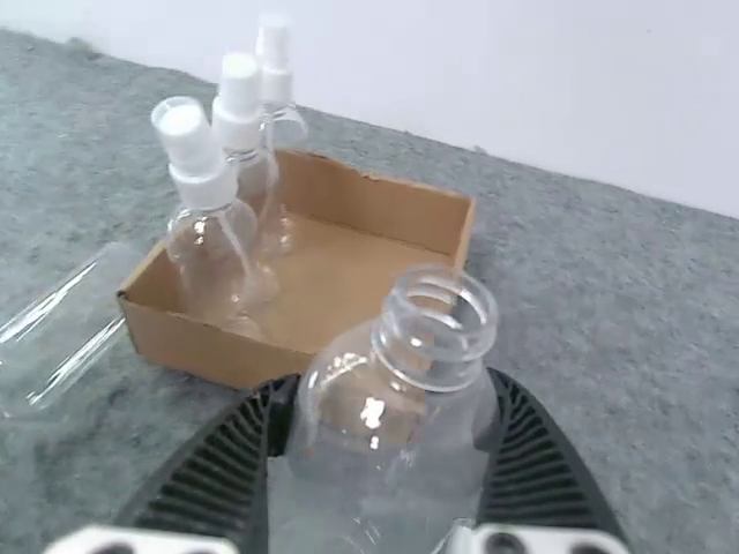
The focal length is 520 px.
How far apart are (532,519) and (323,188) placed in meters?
0.364

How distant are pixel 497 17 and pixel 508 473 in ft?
1.518

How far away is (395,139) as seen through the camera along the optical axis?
0.556 m

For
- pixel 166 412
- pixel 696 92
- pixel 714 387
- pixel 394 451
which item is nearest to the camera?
pixel 394 451

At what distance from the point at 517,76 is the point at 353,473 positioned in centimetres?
47.1

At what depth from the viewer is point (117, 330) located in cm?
34.0

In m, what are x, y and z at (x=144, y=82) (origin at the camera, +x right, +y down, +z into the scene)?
(-0.250, -0.208, 0.557)

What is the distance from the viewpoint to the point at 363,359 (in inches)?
4.27

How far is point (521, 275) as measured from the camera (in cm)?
44.5

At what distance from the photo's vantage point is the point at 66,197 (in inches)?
16.04

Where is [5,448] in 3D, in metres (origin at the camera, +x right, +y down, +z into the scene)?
(-0.202, 0.092, 0.279)

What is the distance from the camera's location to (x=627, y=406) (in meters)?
0.366

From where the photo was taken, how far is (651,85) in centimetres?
47.5

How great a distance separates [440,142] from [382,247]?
190 millimetres

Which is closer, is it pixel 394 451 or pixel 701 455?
pixel 394 451

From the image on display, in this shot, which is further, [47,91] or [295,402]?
[47,91]

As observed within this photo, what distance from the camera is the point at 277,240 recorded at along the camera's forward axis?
0.419 m

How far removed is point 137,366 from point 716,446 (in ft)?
1.270

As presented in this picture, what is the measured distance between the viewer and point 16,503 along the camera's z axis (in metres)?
0.264

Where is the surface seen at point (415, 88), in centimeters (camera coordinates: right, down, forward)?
(3.5, -19.1, 52.4)

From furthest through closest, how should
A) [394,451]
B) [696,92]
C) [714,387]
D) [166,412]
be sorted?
[696,92], [714,387], [166,412], [394,451]

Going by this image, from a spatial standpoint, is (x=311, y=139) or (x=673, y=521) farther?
(x=311, y=139)
